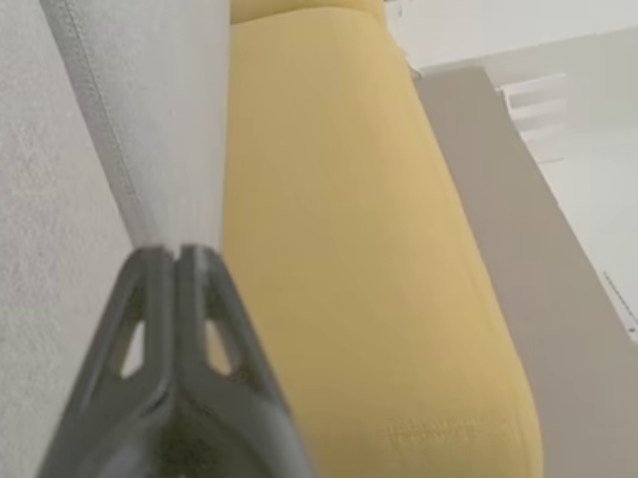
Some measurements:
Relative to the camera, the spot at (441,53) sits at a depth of 2.110 meters.
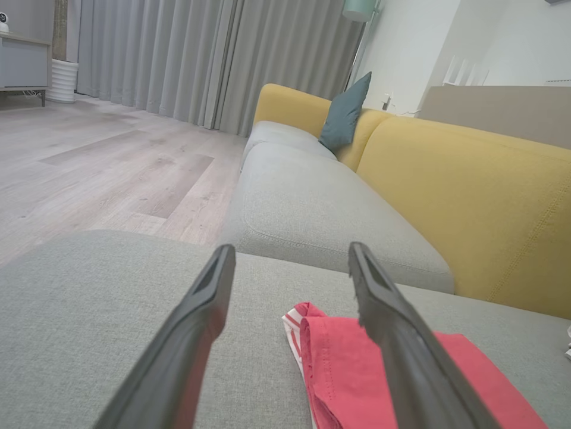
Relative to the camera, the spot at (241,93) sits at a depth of 3.481 meters.
